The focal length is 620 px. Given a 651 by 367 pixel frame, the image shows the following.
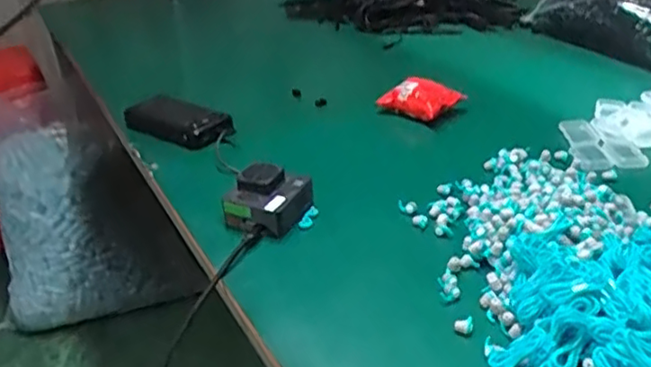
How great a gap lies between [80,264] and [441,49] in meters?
0.991

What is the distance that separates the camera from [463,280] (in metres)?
0.558

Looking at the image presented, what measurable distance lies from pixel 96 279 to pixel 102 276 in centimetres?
1.6

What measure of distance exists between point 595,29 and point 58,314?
4.536 ft

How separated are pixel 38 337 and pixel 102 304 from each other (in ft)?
0.808

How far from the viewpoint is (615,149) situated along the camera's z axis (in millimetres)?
753

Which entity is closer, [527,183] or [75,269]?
[527,183]

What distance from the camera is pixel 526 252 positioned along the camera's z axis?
50.4 cm

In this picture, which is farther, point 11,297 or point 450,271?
point 11,297

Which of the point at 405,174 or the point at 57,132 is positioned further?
the point at 57,132

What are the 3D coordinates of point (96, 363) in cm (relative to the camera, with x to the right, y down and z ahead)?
(-52.9, 41.7, 143.3)

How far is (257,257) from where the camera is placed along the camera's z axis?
2.029ft

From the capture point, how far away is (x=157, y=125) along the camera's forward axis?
920mm

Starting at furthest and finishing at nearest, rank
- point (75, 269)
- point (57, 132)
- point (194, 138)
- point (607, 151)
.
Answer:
1. point (75, 269)
2. point (57, 132)
3. point (194, 138)
4. point (607, 151)

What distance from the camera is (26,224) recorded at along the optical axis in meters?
1.447

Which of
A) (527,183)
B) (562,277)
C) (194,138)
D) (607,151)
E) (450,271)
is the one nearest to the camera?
(562,277)

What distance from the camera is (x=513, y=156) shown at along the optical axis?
74.3cm

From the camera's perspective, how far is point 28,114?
1379 mm

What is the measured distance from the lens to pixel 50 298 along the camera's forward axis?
1.563m

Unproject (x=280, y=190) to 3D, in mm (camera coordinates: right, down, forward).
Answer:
(-47, 7, 660)

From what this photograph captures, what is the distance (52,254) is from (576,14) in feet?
4.217

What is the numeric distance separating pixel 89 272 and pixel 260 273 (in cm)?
104.1

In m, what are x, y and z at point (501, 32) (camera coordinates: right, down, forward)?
(0.343, -0.294, 1.209)
